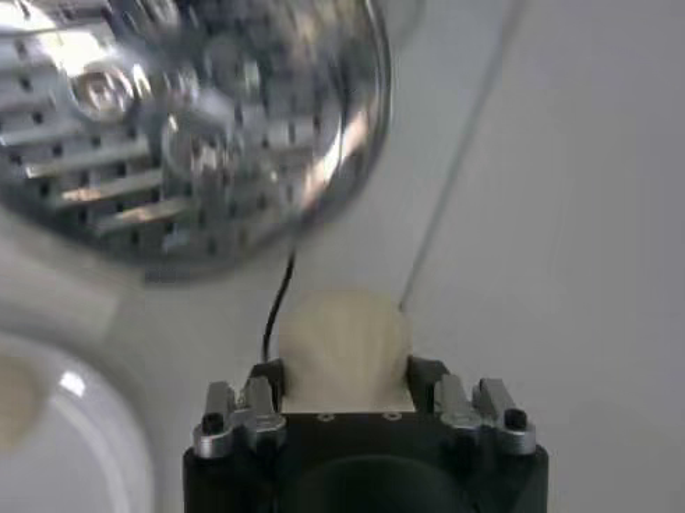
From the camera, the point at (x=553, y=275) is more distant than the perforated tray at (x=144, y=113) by 38 cm.
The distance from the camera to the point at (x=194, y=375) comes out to 47 cm.
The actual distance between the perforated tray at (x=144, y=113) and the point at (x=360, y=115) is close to 16 cm.
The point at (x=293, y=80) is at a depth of 36 cm.
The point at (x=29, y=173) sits 29 cm from the camera.
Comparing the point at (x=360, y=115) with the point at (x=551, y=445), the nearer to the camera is the point at (x=360, y=115).
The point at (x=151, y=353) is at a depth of 45 cm.
